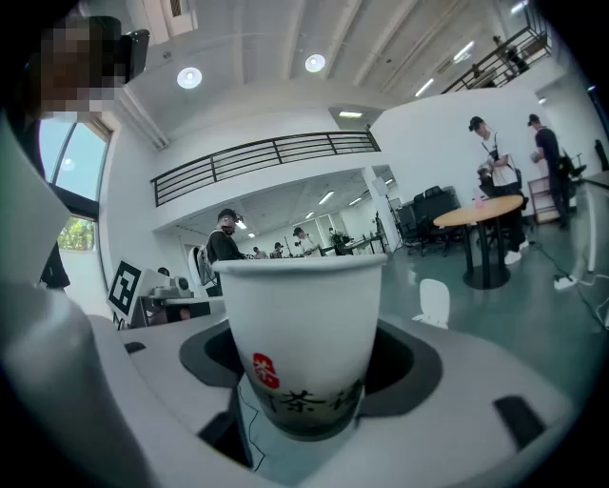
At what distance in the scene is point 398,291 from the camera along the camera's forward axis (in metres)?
1.65

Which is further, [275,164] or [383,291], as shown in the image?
[275,164]

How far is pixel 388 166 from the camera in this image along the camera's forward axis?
3697 mm

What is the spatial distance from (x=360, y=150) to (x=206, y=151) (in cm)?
401.3

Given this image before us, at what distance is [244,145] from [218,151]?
620 mm

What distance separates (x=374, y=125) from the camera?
10.830 feet

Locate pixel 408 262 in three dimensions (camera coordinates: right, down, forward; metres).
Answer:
(1.850, 0.361, 2.285)

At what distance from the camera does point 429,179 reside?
8.360 feet

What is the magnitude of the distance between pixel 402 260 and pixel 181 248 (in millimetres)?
5199

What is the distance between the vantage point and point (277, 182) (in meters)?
2.81

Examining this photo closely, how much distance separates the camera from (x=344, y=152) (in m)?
3.28

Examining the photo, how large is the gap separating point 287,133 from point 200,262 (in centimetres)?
352.4

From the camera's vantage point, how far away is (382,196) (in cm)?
339.1

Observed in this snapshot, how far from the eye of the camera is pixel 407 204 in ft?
9.12

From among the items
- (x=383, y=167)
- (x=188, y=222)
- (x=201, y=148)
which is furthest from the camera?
(x=383, y=167)

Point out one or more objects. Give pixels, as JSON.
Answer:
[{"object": "paper cup", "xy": [303, 334]}]

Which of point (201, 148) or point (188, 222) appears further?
point (188, 222)

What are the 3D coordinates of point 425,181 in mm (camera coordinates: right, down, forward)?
(2791, -1428, 2661)
